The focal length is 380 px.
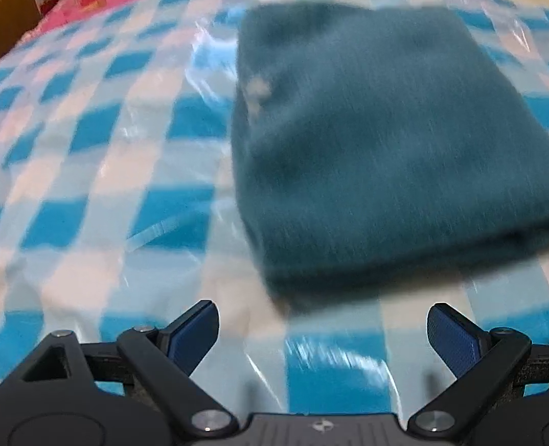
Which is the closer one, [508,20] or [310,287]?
[310,287]

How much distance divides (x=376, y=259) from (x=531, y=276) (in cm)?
10.4

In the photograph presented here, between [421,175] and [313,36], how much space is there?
0.165 meters

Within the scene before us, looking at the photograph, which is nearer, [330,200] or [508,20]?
[330,200]

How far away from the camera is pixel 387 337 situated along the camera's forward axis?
0.192 m

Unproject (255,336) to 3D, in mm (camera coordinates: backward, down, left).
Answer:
(-206, 63, 12)

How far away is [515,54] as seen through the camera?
36.4 cm

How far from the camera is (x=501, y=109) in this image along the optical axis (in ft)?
0.679

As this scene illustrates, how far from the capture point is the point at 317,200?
195 millimetres

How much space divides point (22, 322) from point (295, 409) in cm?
18.5

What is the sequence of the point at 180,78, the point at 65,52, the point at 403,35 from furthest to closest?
the point at 65,52 → the point at 180,78 → the point at 403,35

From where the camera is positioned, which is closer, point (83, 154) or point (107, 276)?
point (107, 276)

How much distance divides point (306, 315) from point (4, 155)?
1.226 feet

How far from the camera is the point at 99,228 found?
0.254 m

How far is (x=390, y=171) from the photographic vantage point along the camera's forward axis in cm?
19.9

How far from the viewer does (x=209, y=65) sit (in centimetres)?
36.9

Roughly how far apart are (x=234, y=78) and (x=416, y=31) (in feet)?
0.575

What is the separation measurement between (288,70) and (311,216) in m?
0.119

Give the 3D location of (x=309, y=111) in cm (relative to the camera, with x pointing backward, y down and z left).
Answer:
(-21.9, -6.6, -2.0)

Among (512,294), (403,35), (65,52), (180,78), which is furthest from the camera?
(65,52)

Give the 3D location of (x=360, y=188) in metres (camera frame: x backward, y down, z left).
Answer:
(-0.197, -0.018, -0.045)

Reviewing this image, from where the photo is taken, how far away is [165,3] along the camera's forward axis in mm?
508

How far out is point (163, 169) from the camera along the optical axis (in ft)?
0.928
